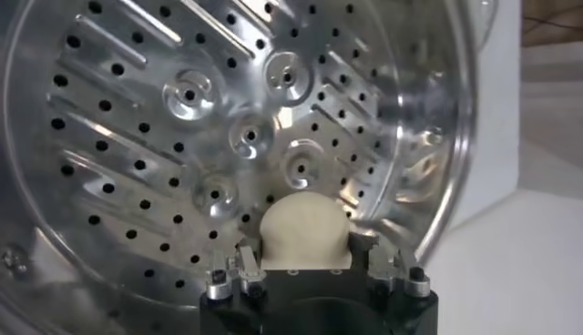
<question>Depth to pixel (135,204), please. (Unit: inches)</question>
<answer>8.9 inches.</answer>
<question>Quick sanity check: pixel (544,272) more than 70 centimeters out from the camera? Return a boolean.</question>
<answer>False</answer>
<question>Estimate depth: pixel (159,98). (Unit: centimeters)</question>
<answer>18.8 centimeters.</answer>
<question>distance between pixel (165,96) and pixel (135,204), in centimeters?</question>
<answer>8.9 centimeters.</answer>
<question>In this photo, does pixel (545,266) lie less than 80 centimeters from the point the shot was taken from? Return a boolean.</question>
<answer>True</answer>
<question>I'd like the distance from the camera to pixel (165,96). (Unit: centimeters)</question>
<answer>19.0 centimeters.</answer>
